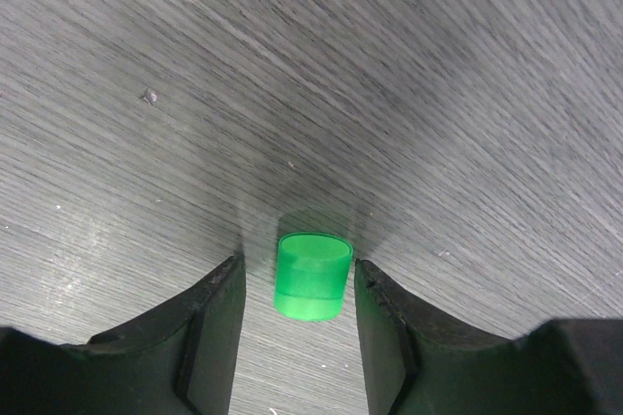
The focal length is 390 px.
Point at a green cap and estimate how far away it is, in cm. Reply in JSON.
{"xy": [313, 253], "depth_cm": 13.7}
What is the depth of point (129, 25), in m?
0.098
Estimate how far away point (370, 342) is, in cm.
10.9
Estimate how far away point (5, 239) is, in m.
0.136
